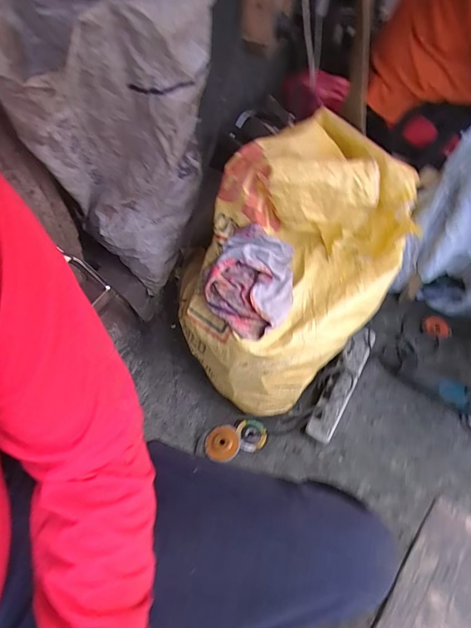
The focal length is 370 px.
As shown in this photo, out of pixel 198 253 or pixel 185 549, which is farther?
pixel 198 253

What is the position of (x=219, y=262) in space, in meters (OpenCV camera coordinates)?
(-0.036, -0.114, 0.822)

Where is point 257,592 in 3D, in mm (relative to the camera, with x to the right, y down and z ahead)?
(19, 245, 326)

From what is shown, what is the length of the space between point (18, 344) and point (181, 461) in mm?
261

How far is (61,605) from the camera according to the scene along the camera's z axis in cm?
27.4

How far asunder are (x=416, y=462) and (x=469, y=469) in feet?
0.396

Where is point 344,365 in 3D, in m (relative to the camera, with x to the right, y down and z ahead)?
(0.280, 0.132, 0.951)

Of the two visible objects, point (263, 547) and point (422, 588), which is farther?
point (422, 588)

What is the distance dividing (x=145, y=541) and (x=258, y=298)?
58.0 cm

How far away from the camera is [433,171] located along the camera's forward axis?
83.5 cm

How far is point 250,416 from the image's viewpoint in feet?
2.997

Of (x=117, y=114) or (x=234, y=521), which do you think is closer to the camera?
(x=234, y=521)

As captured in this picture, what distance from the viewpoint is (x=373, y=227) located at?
0.913 metres

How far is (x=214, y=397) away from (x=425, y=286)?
709mm

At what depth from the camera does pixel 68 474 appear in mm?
299

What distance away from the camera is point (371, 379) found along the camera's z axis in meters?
0.989

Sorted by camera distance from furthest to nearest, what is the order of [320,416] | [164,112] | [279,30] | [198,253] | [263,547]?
[198,253], [320,416], [279,30], [164,112], [263,547]

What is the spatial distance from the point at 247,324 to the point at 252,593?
0.525 m

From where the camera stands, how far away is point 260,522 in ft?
1.142

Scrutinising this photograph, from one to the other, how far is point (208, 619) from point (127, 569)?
3.56 inches

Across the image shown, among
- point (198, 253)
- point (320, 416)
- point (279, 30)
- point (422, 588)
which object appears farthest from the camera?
point (198, 253)

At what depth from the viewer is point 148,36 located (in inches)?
21.45

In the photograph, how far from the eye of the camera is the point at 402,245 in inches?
35.31
